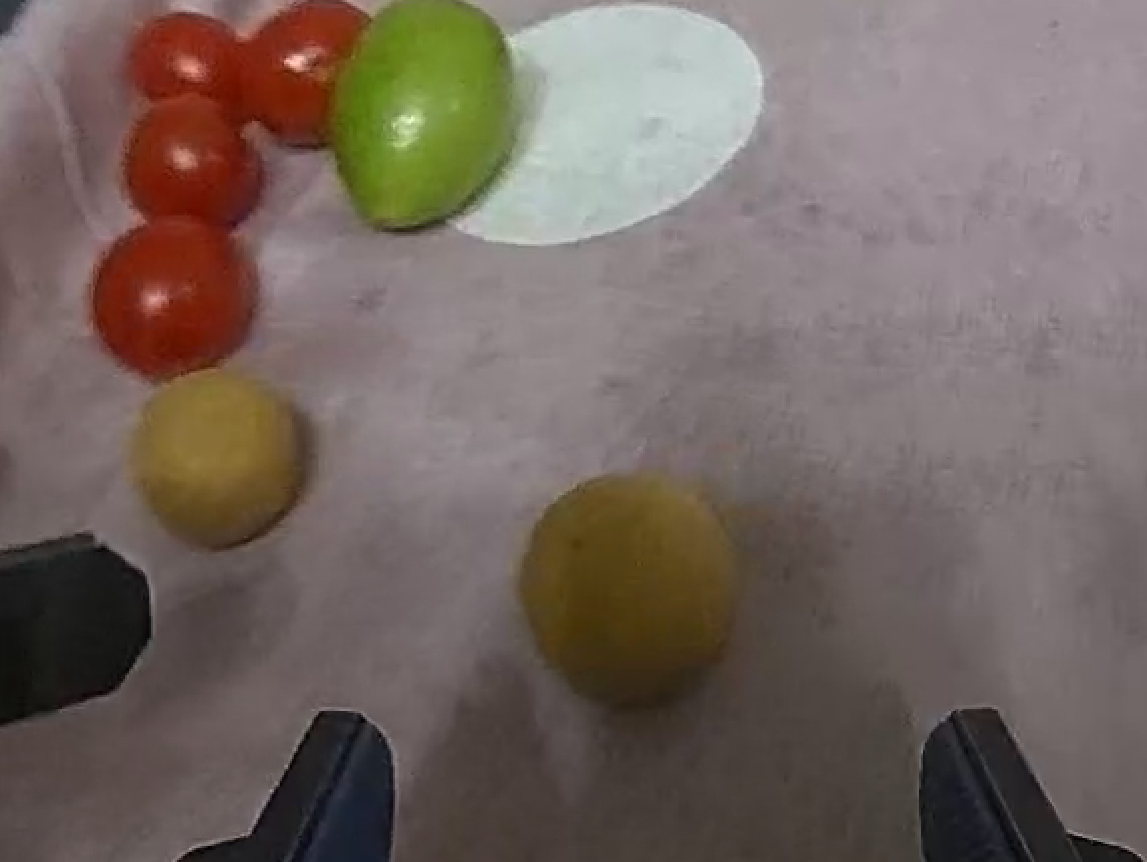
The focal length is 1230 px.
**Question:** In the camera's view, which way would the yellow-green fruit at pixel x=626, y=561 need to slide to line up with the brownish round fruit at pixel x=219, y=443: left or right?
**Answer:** left

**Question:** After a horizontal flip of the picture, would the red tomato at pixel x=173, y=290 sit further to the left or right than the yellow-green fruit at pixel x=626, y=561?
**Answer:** right

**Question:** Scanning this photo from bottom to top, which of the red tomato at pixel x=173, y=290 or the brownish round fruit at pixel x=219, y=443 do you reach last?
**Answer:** the red tomato

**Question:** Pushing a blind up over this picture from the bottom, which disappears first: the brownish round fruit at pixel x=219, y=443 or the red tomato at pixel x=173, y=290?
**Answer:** the brownish round fruit

